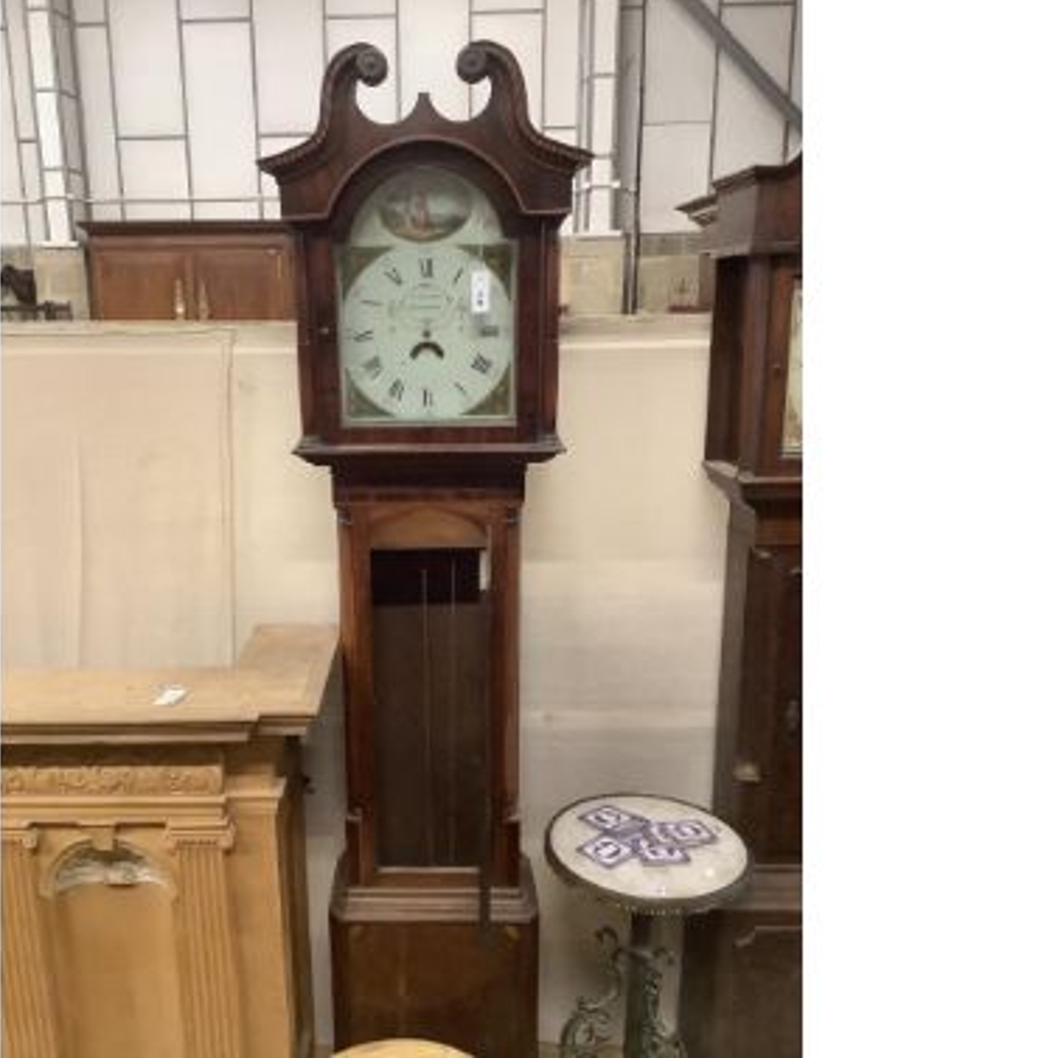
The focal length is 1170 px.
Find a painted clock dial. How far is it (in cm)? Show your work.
Pixel: (427, 307)
Endpoints: (427, 166), (427, 422)
Apparent size = 422 − 166 = 256 px
Real size ≈ 47.0 cm
Distance from the camera = focal length × real size ÷ apparent size = 1170 × 47.0 ÷ 256 = 214.8 cm
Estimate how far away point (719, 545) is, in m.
2.552
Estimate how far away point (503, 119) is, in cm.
203.6
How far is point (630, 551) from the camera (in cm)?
256.2
